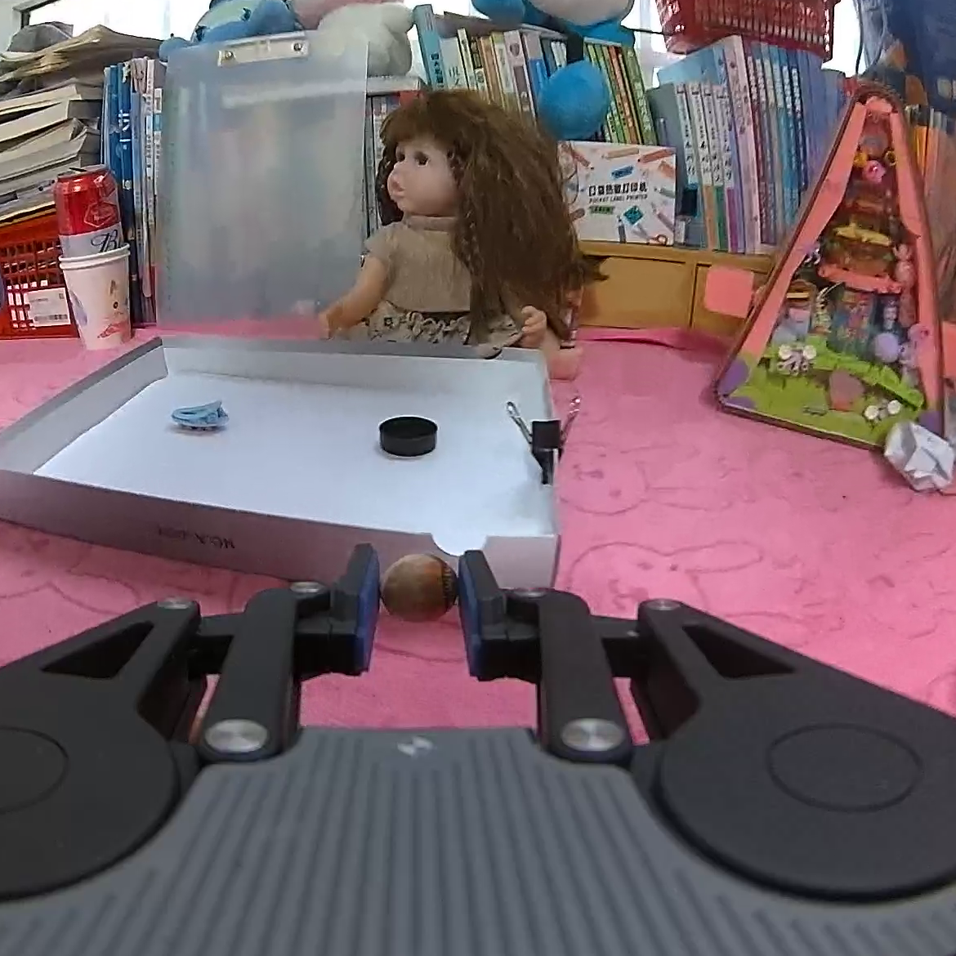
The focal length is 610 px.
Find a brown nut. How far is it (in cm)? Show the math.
Position in the image: (420, 587)
Endpoints: (418, 553), (418, 621)
Size in the image = 621 - 553 = 68 px
True size ≈ 1.6 cm
Distance from the camera = focal length * true size / size in the image = 610 * 1.6 / 68 = 14.4 cm
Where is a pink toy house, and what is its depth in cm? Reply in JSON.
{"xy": [849, 288], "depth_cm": 33.6}
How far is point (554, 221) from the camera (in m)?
0.442
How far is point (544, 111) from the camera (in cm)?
52.1
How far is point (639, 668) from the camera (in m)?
0.084
